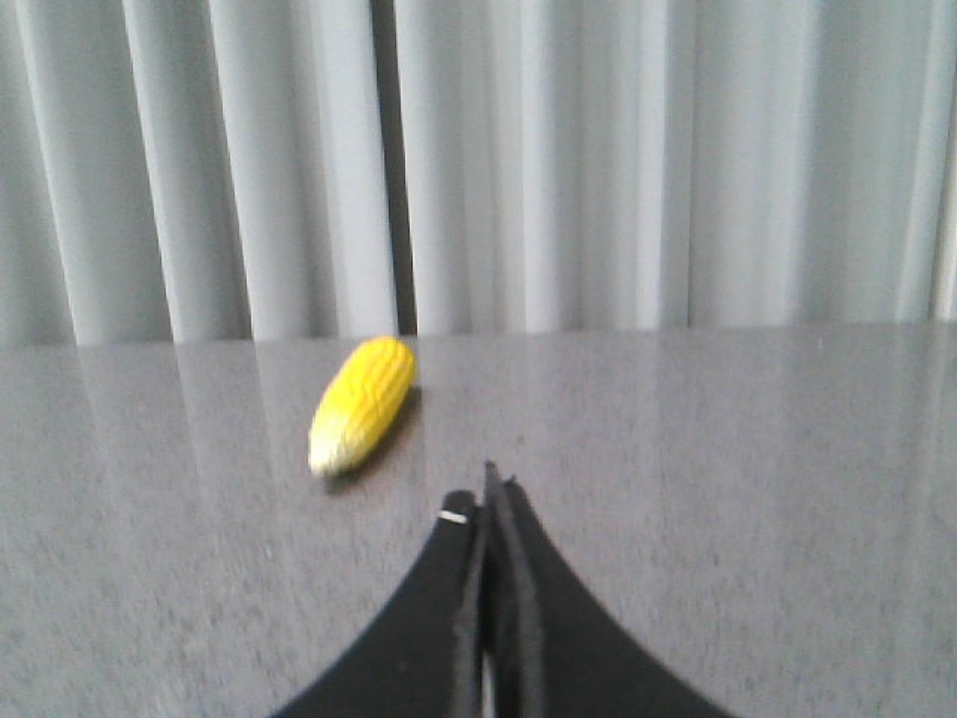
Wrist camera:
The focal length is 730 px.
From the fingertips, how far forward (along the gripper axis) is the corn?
337 mm
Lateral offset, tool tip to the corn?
left by 77 mm
